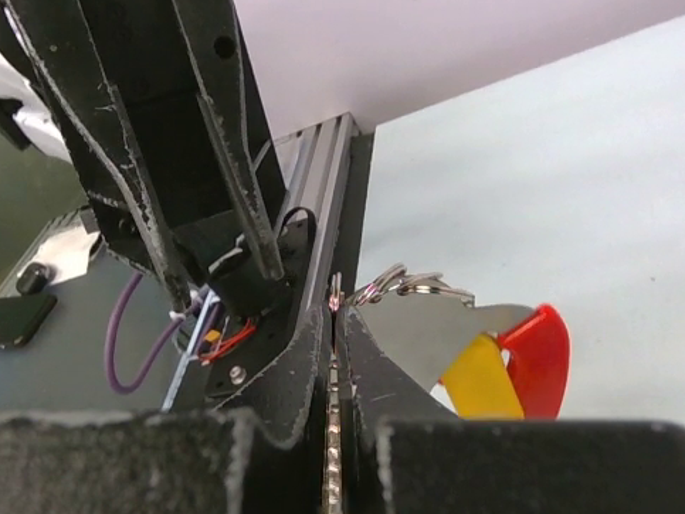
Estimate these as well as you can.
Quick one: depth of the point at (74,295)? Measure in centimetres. 70.2
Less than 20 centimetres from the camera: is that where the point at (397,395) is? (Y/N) Y.
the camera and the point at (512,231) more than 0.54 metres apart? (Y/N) N.
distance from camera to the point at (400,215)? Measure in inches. 20.3
